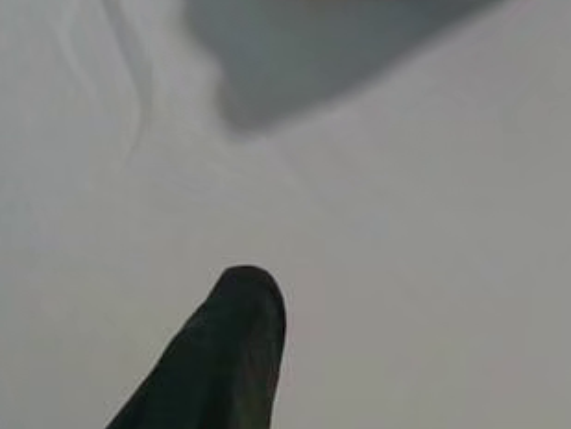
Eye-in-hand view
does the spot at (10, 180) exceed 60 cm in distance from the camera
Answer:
no
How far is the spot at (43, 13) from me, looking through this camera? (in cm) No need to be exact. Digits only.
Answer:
32
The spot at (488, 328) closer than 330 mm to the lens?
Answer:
yes
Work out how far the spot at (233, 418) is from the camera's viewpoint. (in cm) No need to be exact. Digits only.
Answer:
8
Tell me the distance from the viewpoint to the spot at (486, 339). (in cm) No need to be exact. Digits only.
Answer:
20
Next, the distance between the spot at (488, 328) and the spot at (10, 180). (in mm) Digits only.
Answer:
172
